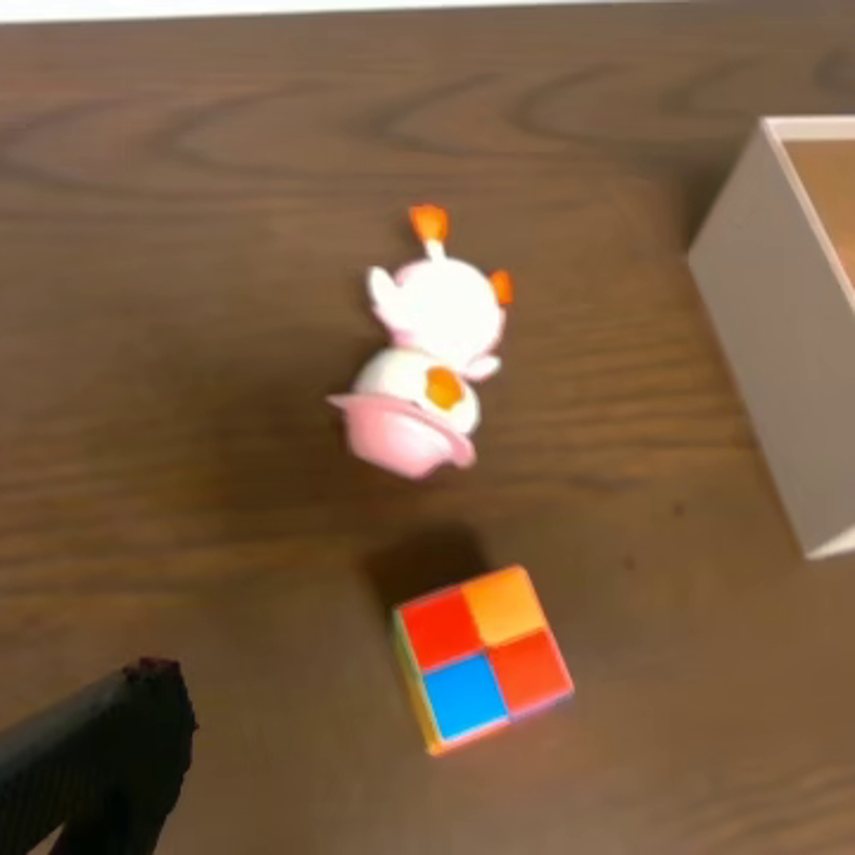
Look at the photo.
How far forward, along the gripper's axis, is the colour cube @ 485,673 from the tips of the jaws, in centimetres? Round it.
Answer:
13 centimetres
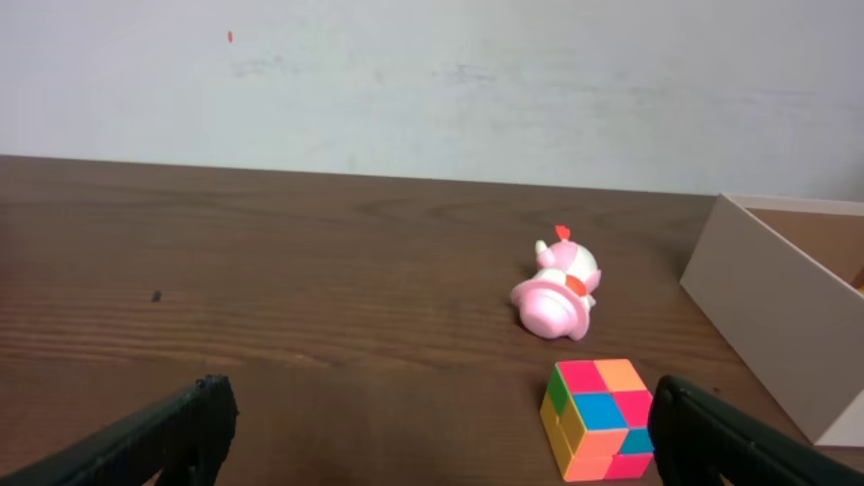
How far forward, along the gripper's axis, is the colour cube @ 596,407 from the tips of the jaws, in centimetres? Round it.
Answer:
11 centimetres
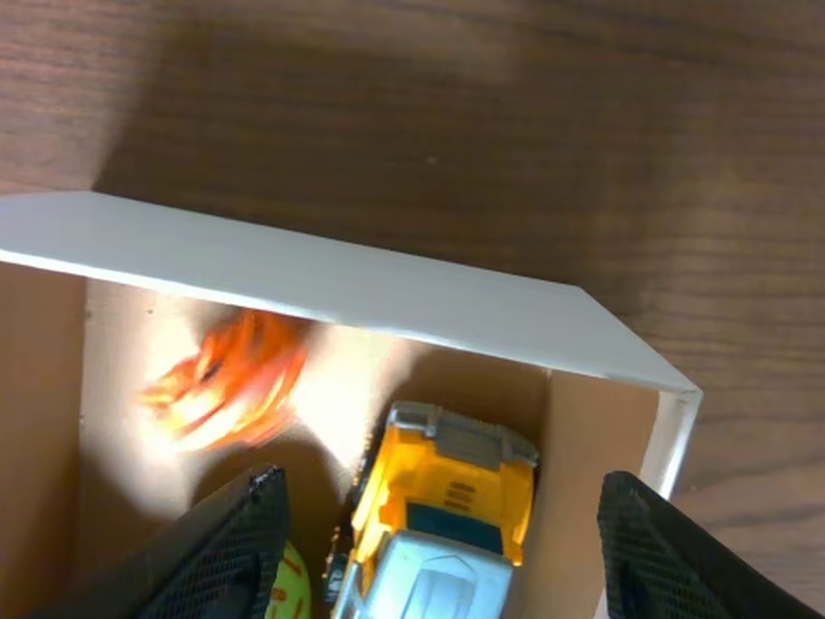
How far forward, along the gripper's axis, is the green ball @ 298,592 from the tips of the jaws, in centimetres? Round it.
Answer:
7 centimetres
